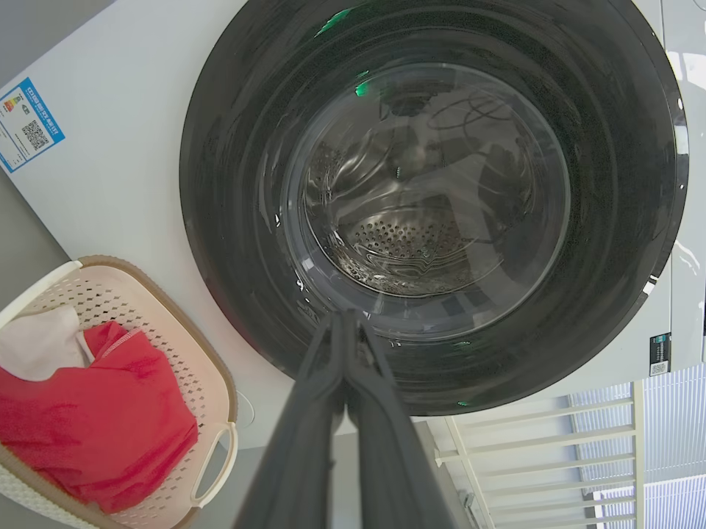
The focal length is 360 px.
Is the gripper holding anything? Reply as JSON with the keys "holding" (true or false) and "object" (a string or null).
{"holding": false, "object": null}
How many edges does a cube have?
A cube has 12 edges.
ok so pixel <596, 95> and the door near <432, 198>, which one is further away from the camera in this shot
door near <432, 198>
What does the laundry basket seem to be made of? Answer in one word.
Plastic
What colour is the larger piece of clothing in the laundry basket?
The larger piece of clothing in the basket is red.
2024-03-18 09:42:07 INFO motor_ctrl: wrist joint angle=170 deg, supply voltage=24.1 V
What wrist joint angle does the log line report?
170 degrees
